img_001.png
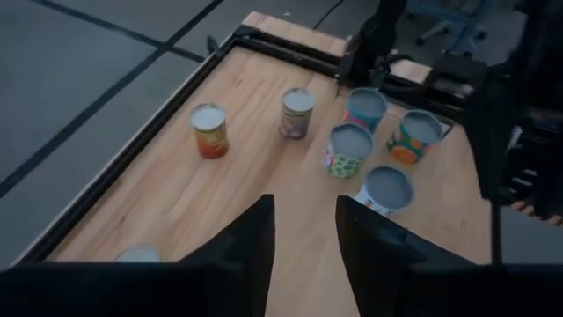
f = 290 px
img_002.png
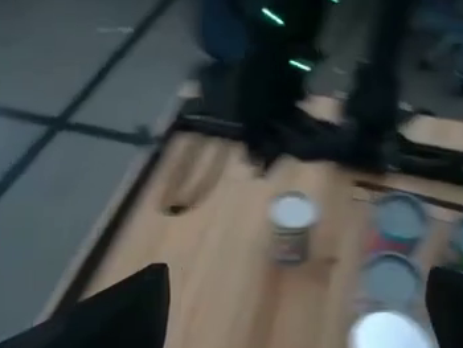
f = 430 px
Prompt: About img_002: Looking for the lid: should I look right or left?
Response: right

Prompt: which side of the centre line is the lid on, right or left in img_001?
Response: right

